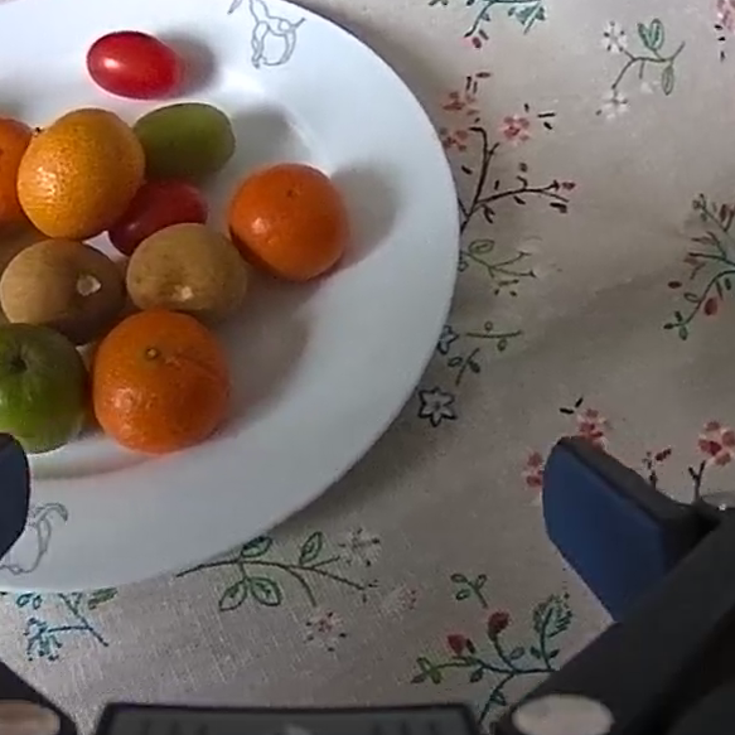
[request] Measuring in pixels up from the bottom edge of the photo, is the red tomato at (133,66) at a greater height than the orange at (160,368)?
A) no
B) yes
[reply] B
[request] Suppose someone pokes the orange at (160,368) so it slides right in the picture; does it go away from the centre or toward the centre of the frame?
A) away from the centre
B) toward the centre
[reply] B
